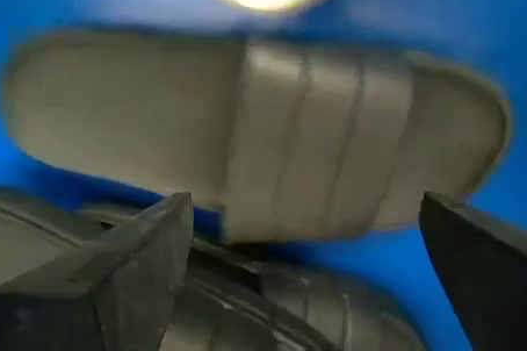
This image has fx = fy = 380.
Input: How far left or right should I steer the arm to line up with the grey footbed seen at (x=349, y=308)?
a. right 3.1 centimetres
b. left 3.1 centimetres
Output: a. right 3.1 centimetres
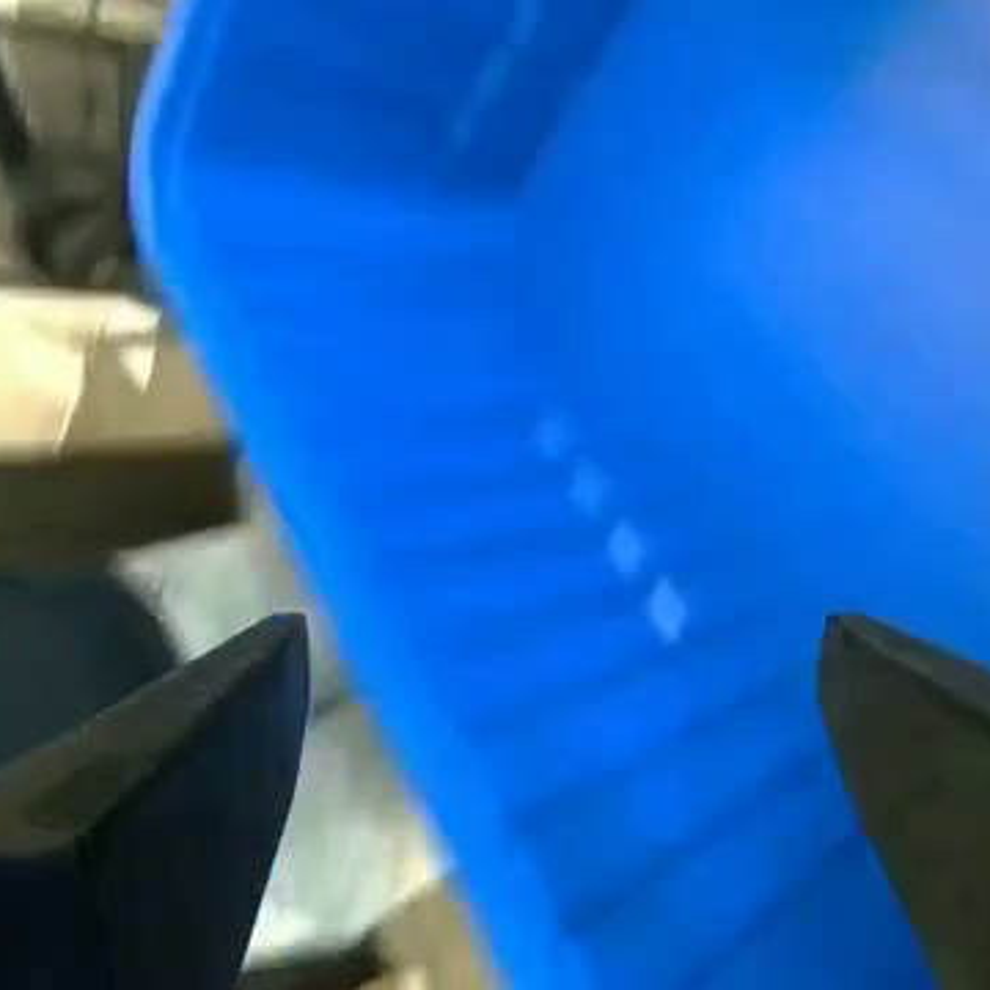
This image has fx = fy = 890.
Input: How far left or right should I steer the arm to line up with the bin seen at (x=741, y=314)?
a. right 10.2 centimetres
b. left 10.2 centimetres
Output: a. right 10.2 centimetres
